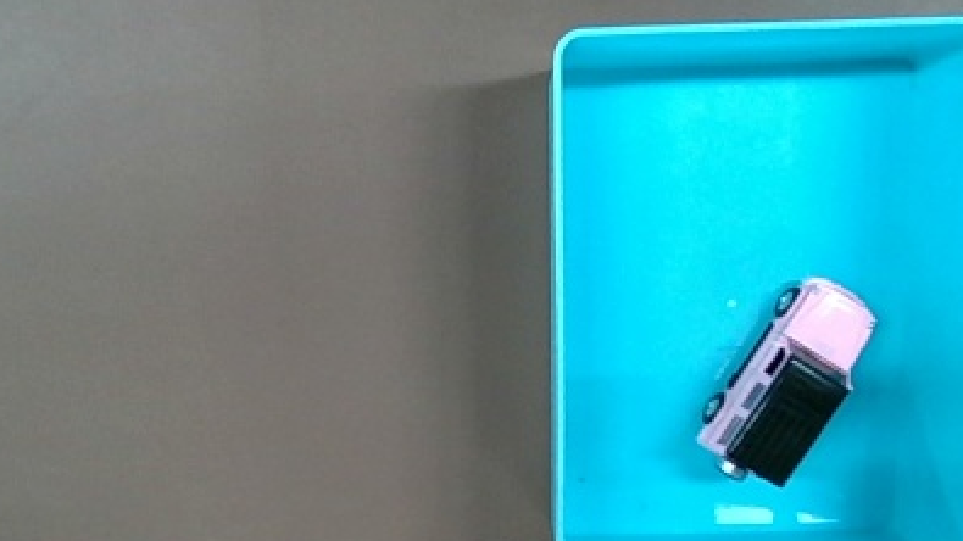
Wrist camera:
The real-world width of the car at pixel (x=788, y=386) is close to 5.4 centimeters.
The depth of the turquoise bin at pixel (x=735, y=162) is 55.0 centimeters.
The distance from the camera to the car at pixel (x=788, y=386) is 50.8 centimeters.
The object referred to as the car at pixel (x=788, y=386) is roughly 12.4 centimeters long.
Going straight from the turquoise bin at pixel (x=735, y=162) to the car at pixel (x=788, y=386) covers 13.5 centimeters.
